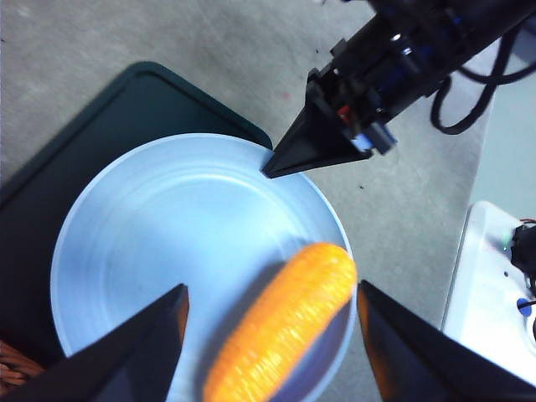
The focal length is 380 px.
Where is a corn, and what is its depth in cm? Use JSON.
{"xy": [280, 327], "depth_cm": 24.1}
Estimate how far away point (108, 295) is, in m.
0.251
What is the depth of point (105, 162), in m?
0.333
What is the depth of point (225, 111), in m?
0.393
